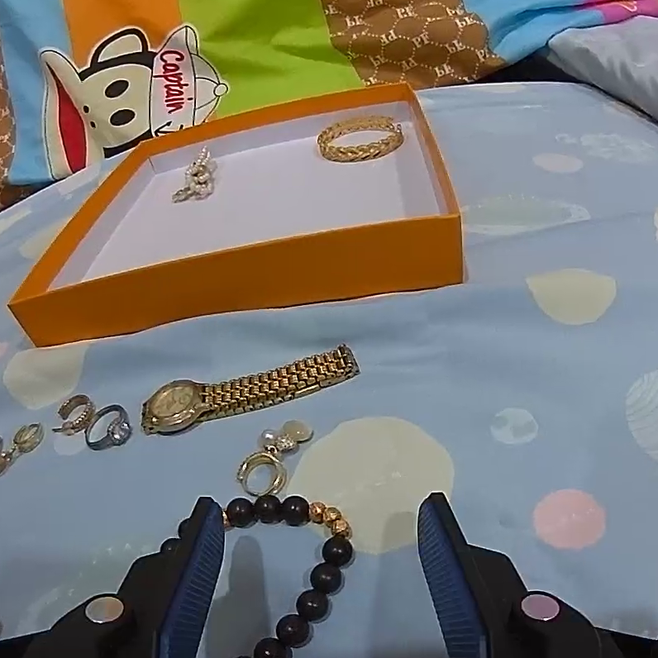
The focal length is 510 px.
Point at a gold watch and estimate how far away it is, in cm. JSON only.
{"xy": [178, 405], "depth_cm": 17.8}
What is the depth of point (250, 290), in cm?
20.0
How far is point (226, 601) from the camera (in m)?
0.129
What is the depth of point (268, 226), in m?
0.262
